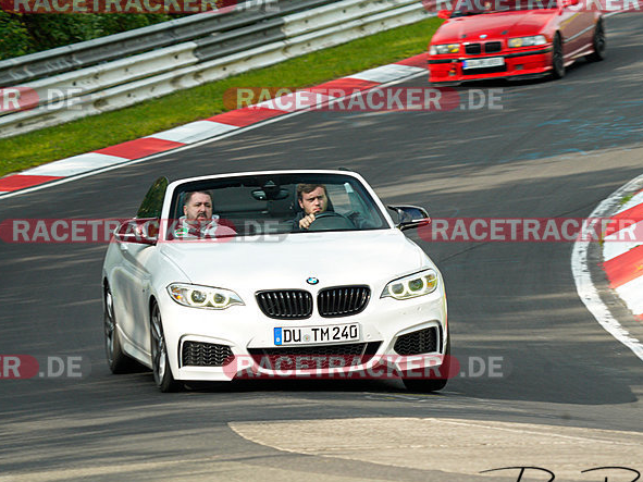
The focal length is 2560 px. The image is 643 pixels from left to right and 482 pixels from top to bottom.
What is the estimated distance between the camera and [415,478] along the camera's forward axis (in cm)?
1119

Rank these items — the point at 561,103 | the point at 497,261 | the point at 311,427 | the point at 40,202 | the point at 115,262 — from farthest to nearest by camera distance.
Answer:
the point at 561,103
the point at 40,202
the point at 497,261
the point at 115,262
the point at 311,427

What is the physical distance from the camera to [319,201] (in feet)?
59.7

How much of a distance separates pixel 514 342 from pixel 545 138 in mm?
14223

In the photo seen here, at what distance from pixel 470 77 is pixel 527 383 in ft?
74.0

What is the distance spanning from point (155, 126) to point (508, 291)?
56.8 ft

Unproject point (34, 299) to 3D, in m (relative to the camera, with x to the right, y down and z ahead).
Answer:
(-2.62, 0.54, 23.38)

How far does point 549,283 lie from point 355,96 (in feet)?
60.0

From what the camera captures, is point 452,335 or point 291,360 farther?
point 452,335

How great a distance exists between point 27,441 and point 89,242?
14.3 m

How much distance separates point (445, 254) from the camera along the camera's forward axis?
25046 millimetres

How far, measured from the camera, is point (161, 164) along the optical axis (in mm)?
33981

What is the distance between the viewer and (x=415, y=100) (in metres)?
39.3

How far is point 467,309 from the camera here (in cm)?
2126

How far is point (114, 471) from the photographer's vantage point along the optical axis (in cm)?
1158

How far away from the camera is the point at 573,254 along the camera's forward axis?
24371 millimetres

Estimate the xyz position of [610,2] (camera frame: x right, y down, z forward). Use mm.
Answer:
(5913, -4869, 52195)

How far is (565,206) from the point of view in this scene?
2736 cm

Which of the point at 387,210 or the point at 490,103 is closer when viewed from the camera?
the point at 387,210

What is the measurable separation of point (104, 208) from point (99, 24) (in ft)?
64.7

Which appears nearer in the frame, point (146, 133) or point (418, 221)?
point (418, 221)

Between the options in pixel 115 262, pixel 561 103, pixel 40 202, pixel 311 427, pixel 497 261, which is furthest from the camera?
pixel 561 103

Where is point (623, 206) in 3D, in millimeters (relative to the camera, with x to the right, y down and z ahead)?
(3162, -364, 26691)
